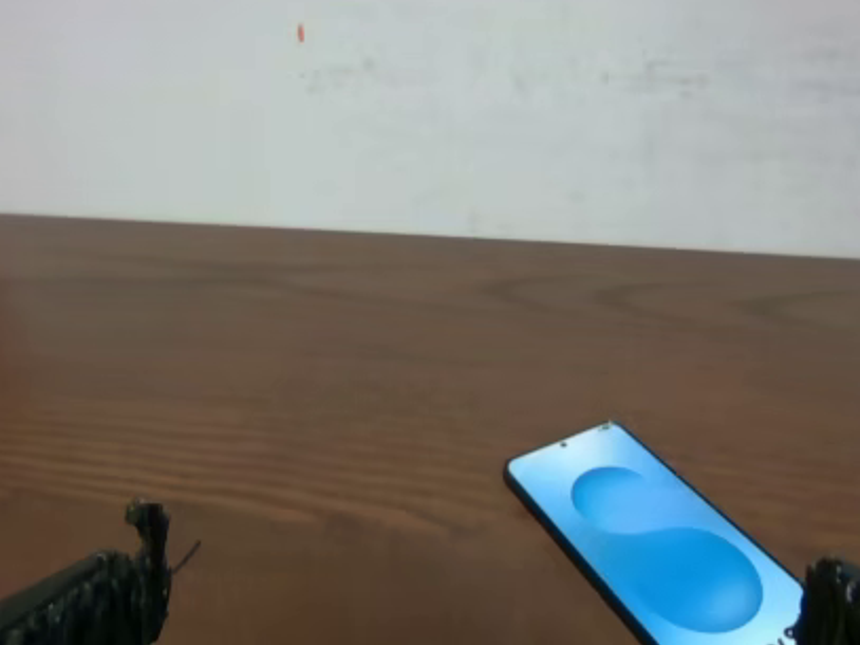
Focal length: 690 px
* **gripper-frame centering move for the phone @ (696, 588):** Right: 0.09 m, then down: 0.14 m.
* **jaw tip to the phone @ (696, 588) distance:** 0.22 m.
